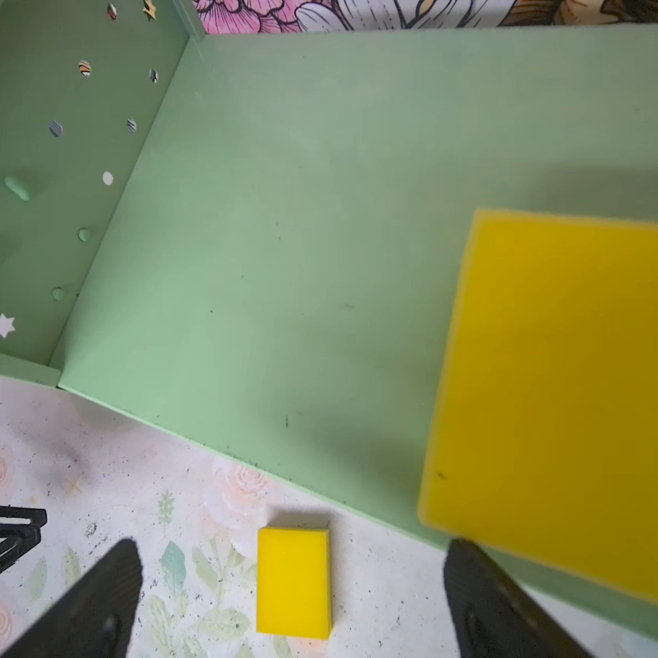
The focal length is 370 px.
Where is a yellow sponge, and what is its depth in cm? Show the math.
Position in the image: (294, 588)
Endpoints: (258, 582), (329, 584)
Apparent size = √((329 − 258)² + (584 − 582)²) = 71 px
Physical size ≈ 7.1 cm
Distance = focal length × physical size ÷ apparent size = 370 × 7.1 ÷ 71 = 37.0 cm
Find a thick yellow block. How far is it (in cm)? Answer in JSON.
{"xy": [612, 444], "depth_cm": 8.5}
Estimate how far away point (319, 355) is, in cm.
14.2
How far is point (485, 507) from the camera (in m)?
0.089
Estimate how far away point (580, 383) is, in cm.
8.9
